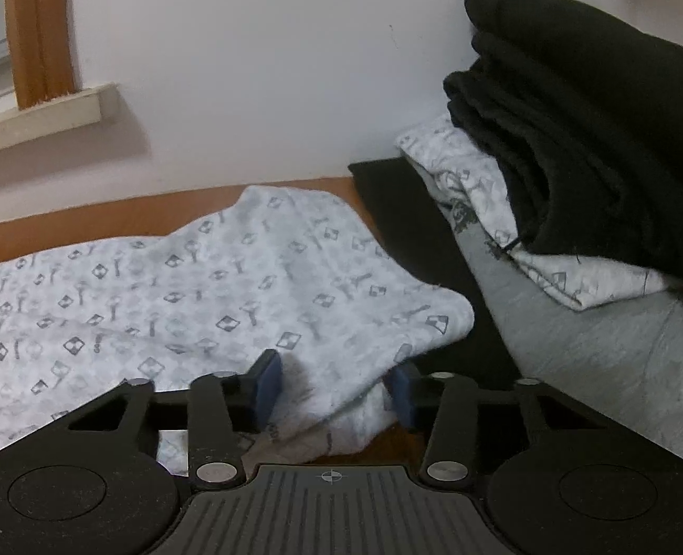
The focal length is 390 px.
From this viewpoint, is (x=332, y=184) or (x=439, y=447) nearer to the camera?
(x=439, y=447)

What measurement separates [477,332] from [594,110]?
0.463ft

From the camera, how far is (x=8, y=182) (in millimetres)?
296

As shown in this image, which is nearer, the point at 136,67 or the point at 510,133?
the point at 510,133

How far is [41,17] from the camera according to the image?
20.7 cm

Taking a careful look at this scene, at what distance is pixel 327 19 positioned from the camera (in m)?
0.280

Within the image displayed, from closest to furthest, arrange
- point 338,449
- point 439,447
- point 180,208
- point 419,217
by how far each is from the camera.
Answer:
point 439,447
point 338,449
point 419,217
point 180,208

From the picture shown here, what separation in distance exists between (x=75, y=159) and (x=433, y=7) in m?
0.370

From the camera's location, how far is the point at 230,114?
0.316 meters

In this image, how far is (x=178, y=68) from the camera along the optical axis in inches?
11.09

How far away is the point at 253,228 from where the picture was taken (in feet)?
0.781

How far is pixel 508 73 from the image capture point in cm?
24.8

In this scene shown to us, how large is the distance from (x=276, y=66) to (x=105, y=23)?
16.7 centimetres

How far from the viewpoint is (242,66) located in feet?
0.961

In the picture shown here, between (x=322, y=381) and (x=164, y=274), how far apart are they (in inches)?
5.23

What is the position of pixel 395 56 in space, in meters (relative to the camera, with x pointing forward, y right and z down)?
(0.307, 0.050, -0.197)

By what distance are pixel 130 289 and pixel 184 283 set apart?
0.033m

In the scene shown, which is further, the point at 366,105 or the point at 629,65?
the point at 366,105

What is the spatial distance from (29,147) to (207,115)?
0.654 ft

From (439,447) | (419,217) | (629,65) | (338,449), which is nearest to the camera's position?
(439,447)

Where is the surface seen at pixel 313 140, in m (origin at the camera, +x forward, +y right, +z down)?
(0.342, -0.025, -0.126)

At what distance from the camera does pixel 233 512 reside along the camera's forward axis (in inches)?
1.89

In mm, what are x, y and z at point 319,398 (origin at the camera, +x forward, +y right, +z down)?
(127, -7, 41)
